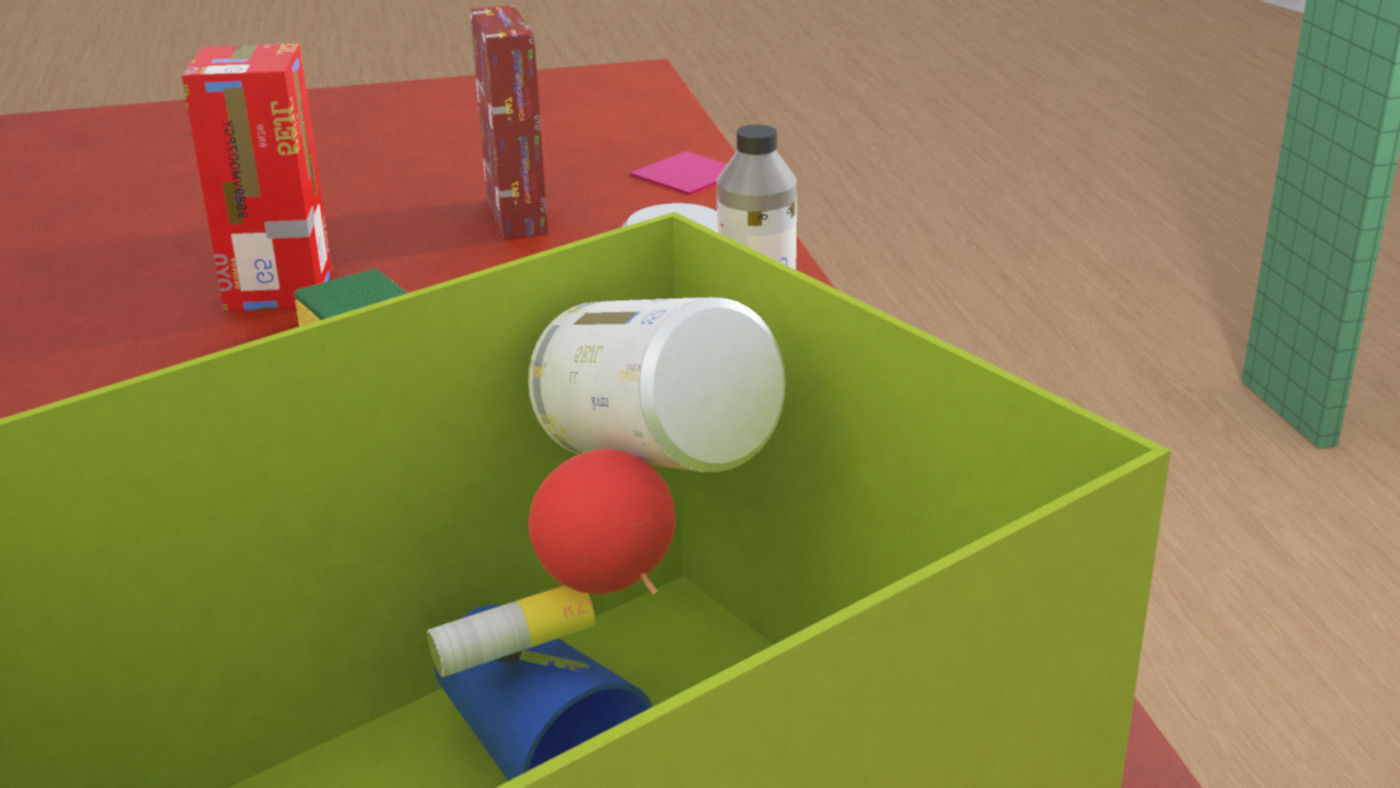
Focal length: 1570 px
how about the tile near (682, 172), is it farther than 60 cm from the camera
Yes.
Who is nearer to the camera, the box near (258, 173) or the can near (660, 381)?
The can is the nearer one.
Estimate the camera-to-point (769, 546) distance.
The depth is 79.7 cm.
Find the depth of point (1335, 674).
Estimated at 191.7 cm.
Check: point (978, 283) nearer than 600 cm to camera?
Yes.
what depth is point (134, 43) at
I'd estimate 441.9 cm.
